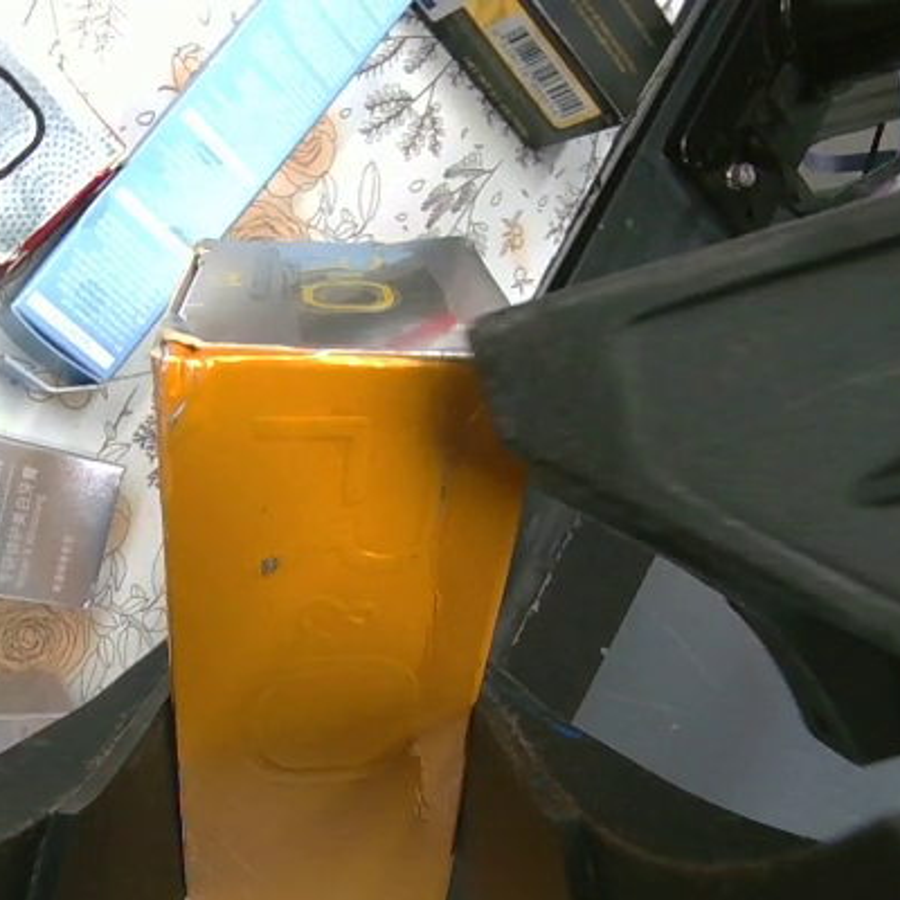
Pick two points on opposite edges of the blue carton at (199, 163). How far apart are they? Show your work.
True size: about 3.2 cm
Opposite edges: (154, 126), (247, 203)
Apparent size = sqrt((247 - 154)^2 + (203 - 126)^2) = 121 px
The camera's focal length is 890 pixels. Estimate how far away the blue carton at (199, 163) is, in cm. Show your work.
Distance from the camera = focal length * true size / apparent size = 890 * 3.2 / 121 = 23.5 cm
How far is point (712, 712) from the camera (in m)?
0.46
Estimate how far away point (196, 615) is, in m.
0.10
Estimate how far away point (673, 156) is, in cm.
37.4
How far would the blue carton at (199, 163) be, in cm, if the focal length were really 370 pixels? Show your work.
Distance from the camera = focal length * true size / apparent size = 370 * 3.2 / 121 = 9.8 cm
